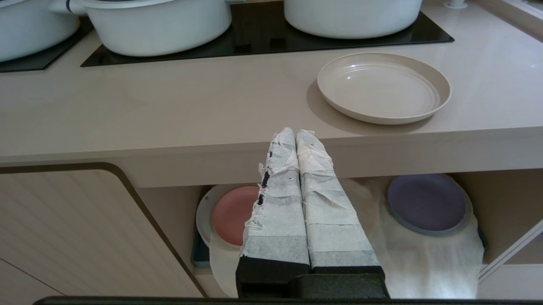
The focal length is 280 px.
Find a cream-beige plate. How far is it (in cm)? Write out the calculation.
Pixel: (389, 90)
Opposite edges: (317, 82), (450, 94)
Span in pixels = sqrt((450 - 317)^2 + (94 - 82)^2) = 134 px
Actual span ≈ 19.7 cm
Distance = focal length * actual span / span in pixels = 280 * 19.7 / 134 = 41.2 cm
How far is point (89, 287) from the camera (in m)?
0.743
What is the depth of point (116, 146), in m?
0.408
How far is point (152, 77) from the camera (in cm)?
54.7
